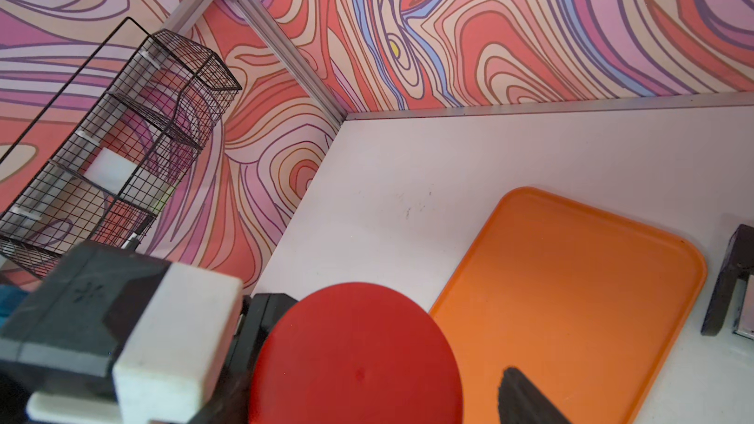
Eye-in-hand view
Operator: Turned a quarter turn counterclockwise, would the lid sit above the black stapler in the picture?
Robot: no
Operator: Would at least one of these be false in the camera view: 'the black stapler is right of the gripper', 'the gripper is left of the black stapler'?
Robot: no
